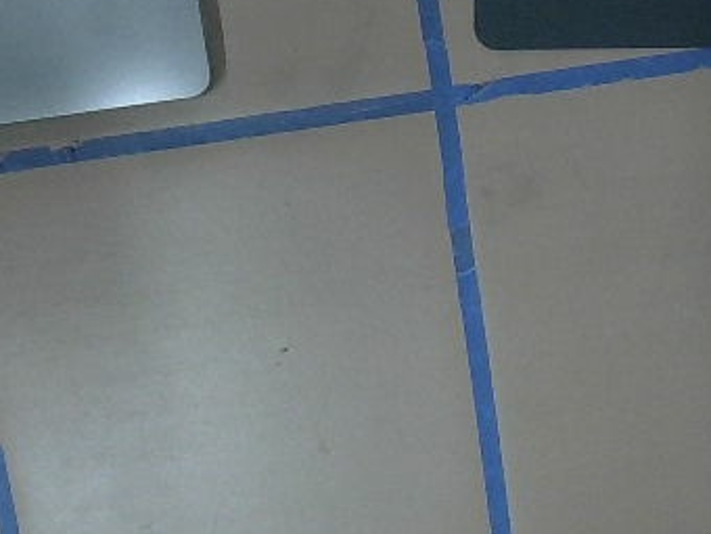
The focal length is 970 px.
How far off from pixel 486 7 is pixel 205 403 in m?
0.235

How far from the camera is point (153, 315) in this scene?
1.594 feet

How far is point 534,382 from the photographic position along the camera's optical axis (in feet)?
1.546

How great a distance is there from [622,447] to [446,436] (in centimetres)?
8.7

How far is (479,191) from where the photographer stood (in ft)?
1.521

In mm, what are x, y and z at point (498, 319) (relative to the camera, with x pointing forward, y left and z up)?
(470, -70, -25)

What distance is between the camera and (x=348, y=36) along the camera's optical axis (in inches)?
18.17

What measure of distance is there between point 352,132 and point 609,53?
0.418ft

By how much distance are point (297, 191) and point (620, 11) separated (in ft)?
0.572

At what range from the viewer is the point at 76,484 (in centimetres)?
49.9

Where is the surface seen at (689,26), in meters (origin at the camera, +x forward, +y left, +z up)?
(0.445, -0.156, 0.113)

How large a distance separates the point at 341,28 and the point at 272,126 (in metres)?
0.057

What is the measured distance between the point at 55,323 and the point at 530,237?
0.236 metres

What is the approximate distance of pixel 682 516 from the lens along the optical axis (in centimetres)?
47.1

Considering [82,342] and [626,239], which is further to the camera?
[82,342]

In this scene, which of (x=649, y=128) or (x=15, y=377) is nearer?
(x=649, y=128)

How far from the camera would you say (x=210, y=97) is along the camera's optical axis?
1.546 feet

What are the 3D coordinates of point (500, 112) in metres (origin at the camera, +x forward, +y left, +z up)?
(0.459, -0.069, 0.074)

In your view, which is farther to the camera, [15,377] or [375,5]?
[15,377]

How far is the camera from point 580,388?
46.9 cm

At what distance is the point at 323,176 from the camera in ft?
1.543
